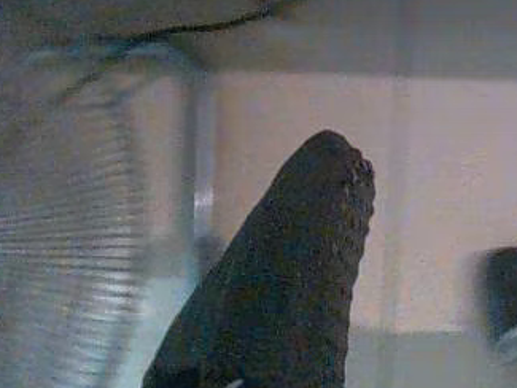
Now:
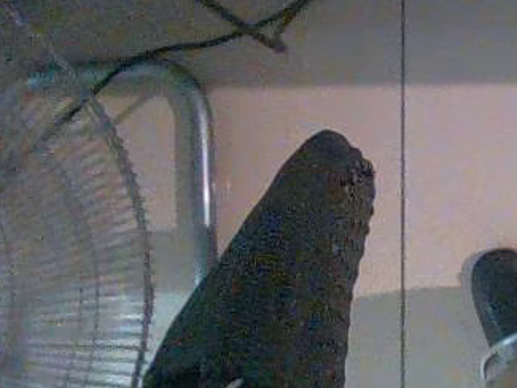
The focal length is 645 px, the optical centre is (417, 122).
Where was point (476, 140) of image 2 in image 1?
[473, 136]
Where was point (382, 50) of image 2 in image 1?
[387, 42]
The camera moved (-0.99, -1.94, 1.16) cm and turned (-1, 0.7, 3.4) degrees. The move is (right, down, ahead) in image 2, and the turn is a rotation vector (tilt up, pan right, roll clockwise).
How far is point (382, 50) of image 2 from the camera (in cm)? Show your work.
Match in image 1: (387, 42)
Lens distortion: small
Corrected for the turn = (387, 42) rotated by (1, -0.7, -3.4) degrees = (374, 33)
Parallax in y = 33 - 50 = -17 px
Pixels from centre = 33 - 122 = -89 px
Depth = (focal length * move down - pixels from centre * move ahead) / parallax = (645 * (-1.94) - (-89) * 1.16) / (-17) = (-1251.3 - (-103.24)) / (-17) = -1148.06 / (-17) = 67.5 cm
